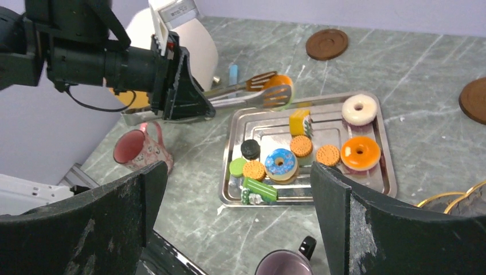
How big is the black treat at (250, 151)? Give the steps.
True size ≈ 4.9 cm
Edges: (250, 139), (250, 160)
Apparent size = 160 - 139 = 21 px
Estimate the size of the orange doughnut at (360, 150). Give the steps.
True size ≈ 6.8 cm
Edges: (360, 136), (360, 171)
Apparent size = 171 - 136 = 35 px
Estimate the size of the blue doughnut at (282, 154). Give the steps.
True size ≈ 6.5 cm
Edges: (267, 171), (293, 153)
Apparent size = √((293 - 267)² + (171 - 153)²) = 32 px
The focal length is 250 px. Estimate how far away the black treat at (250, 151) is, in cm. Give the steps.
Distance = focal length · true size / apparent size = 250 · 4.9 / 21 = 58.3 cm
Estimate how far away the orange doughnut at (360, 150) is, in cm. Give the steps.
Distance = focal length · true size / apparent size = 250 · 6.8 / 35 = 48.6 cm
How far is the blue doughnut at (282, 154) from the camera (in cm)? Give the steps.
Distance = focal length · true size / apparent size = 250 · 6.5 / 32 = 50.8 cm
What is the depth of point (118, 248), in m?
0.094
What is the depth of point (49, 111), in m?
0.669
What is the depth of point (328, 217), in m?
0.115
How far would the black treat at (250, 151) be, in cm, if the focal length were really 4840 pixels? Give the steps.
Distance = focal length · true size / apparent size = 4840 · 4.9 / 21 = 1129.3 cm
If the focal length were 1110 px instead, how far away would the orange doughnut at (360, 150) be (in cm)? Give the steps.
Distance = focal length · true size / apparent size = 1110 · 6.8 / 35 = 215.7 cm
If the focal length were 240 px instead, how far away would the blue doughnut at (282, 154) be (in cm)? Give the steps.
Distance = focal length · true size / apparent size = 240 · 6.5 / 32 = 48.8 cm
